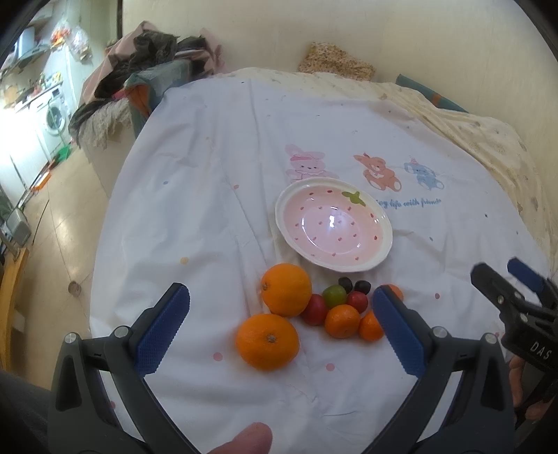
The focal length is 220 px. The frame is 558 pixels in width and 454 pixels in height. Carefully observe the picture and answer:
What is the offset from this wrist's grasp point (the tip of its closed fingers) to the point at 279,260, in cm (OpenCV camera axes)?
(-0.1, 1.4, 16.0)

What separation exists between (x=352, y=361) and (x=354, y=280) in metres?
0.12

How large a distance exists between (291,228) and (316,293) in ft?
0.36

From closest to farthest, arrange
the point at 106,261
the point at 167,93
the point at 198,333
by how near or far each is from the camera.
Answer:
the point at 198,333 → the point at 106,261 → the point at 167,93

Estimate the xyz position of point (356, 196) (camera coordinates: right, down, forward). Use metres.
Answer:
(0.145, -0.052, 0.386)

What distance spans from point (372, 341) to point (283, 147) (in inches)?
16.66

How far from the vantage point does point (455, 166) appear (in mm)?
554

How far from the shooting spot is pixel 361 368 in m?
0.20

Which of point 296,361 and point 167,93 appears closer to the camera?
point 296,361

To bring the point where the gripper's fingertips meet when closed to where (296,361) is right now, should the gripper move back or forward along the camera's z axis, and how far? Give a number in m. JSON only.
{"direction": "forward", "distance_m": 0.067}

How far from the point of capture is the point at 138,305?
20.1 cm

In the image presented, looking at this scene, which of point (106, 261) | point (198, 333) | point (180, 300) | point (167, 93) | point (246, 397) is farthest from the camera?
point (167, 93)

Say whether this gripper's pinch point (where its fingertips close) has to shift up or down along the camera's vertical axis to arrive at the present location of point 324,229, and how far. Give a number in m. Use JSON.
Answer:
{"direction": "up", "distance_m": 0.026}

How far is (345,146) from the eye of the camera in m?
0.52

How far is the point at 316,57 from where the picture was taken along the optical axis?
121.5 cm

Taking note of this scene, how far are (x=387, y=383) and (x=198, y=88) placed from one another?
81.9cm

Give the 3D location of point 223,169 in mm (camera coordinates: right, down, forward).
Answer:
(-109, -104, 393)

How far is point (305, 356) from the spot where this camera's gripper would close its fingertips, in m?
0.14

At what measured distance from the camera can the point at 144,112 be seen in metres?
0.35

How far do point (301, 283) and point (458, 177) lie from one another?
657mm

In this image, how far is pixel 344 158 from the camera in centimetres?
47.8

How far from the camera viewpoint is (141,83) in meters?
0.30

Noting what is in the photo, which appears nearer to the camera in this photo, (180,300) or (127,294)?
(180,300)

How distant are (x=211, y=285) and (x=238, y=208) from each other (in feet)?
0.45

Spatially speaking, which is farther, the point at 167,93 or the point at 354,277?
the point at 167,93

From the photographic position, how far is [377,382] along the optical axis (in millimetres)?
180

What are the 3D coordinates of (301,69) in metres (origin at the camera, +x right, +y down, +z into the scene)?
(0.163, -1.164, 1.307)
